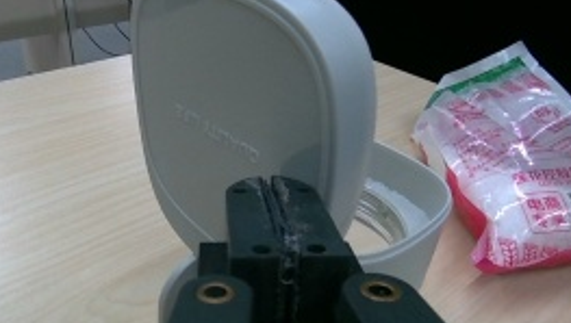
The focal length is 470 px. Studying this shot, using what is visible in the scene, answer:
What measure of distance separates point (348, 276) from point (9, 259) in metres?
0.247

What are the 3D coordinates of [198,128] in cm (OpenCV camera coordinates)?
(-2.8, -1.0, 14.9)

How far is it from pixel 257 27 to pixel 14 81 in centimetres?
45.6

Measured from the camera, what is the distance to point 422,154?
0.415m

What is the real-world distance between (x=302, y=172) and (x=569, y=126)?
1.029 ft

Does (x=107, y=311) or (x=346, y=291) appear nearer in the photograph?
(x=346, y=291)

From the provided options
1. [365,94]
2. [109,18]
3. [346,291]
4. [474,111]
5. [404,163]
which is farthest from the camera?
[109,18]

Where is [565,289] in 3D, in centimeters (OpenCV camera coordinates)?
(16.2, 7.5, 29.2)

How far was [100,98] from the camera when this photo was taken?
44.5 centimetres

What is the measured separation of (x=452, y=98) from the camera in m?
0.376

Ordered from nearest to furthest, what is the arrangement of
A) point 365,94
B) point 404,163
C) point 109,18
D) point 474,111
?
1. point 365,94
2. point 404,163
3. point 474,111
4. point 109,18

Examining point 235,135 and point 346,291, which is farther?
point 235,135

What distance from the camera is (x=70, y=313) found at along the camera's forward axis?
229 mm

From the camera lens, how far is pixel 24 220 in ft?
0.935

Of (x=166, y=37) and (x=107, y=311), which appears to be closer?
(x=166, y=37)

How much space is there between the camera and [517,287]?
0.289 m

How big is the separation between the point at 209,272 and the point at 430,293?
219 mm

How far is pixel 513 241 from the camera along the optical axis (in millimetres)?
277

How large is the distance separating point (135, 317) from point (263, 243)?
0.590 ft

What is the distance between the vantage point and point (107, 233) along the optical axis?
0.284 m

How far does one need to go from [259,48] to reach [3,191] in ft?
0.917

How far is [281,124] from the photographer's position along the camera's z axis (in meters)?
0.114

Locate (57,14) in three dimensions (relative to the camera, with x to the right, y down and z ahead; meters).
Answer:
(-0.799, -0.519, 1.590)
